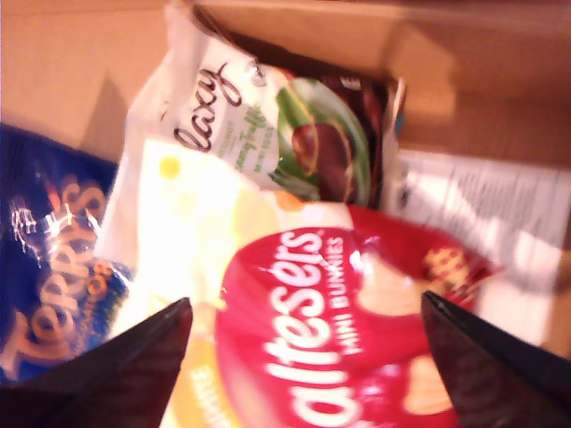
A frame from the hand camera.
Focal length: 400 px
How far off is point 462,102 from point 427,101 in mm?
The direct distance between point 427,101 and point 462,102 works out to 17 mm.

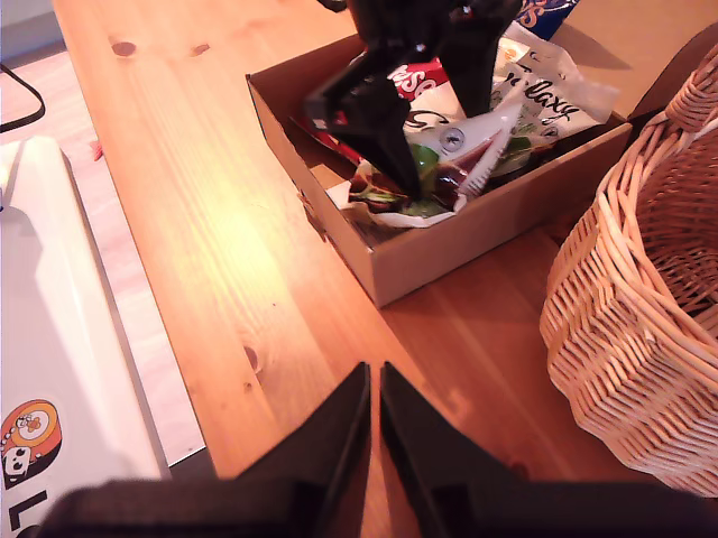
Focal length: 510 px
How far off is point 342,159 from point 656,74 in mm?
The direct distance between point 656,74 and point 342,159 works out to 242 mm.

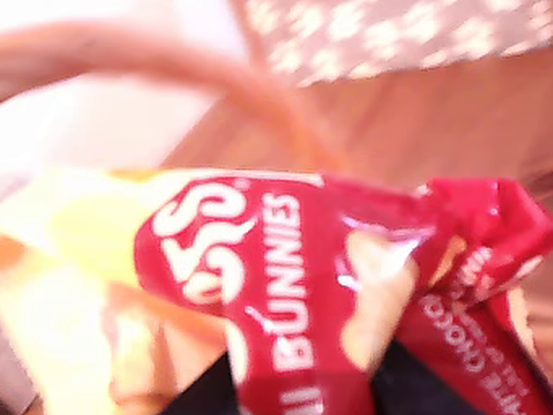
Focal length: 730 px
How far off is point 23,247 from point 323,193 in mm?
The direct distance between point 323,193 and point 23,247 works out to 52 mm.

